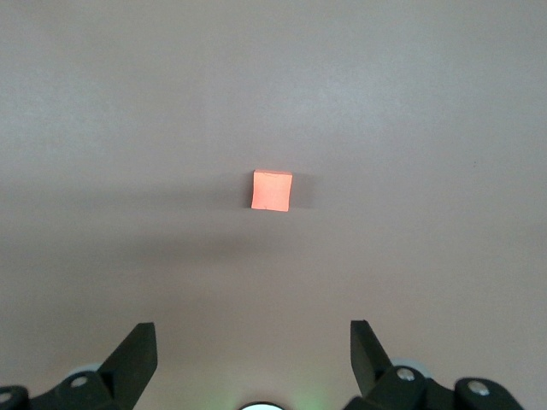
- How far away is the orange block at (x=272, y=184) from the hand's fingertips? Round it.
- About 15 in
